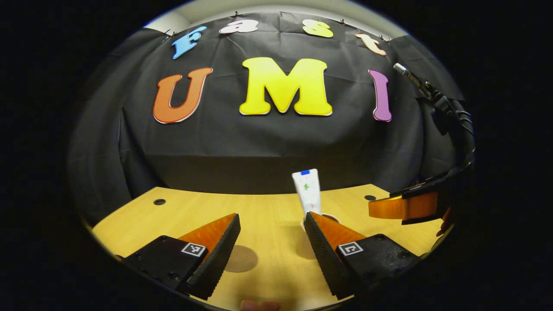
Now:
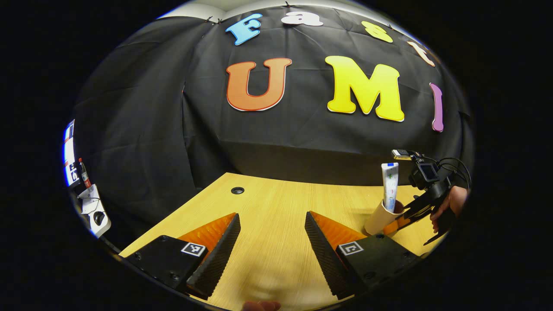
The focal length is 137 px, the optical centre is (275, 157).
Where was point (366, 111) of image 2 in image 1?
[283, 109]
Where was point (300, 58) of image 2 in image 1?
[220, 66]
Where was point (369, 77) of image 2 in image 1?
[287, 74]
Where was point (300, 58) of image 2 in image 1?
[221, 65]
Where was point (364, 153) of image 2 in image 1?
[284, 155]
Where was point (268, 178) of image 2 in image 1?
[188, 191]
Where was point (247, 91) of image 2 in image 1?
[169, 104]
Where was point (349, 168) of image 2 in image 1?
[268, 173]
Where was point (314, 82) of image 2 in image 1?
[229, 87]
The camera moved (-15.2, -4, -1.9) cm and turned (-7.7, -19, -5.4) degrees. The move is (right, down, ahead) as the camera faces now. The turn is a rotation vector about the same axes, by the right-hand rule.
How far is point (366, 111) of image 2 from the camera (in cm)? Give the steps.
Same point in image 1: (283, 109)
Lens distortion: too large to triangulate
Depth by eye ~ 40.2 cm
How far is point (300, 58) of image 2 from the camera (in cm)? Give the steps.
Same point in image 1: (221, 65)
Lens distortion: too large to triangulate
Depth by eye ~ 43.1 cm
